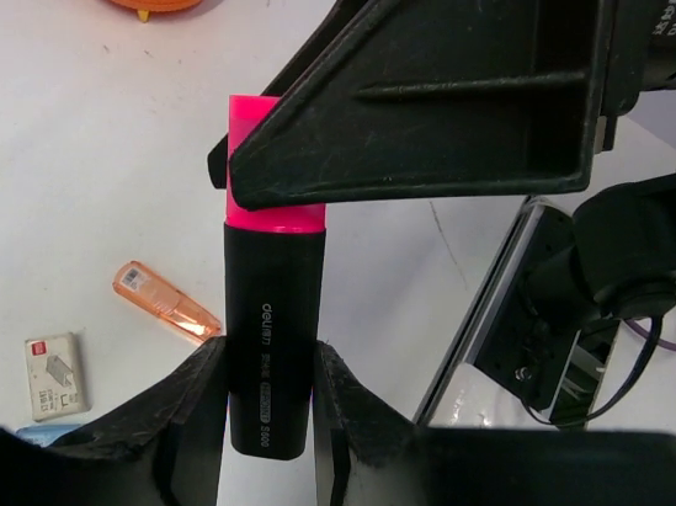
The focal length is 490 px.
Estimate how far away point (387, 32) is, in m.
0.104
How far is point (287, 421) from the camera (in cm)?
14.4
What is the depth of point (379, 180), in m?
0.112
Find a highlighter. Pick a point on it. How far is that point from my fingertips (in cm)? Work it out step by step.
Where the fingertips would meet: at (269, 354), depth ≈ 14.9 cm
Highlighter: at (275, 291), depth ≈ 12.9 cm
Forward = object depth - fingertip depth = 12.9 - 14.9 = -2.0 cm
Right of the fingertips ≈ 0.2 cm
Down from the fingertips ≈ -1.9 cm
Straight-line distance = √(forward² + right² + down²) = √((-2.0)² + 0.2² + (-1.9)²) = 2.8 cm
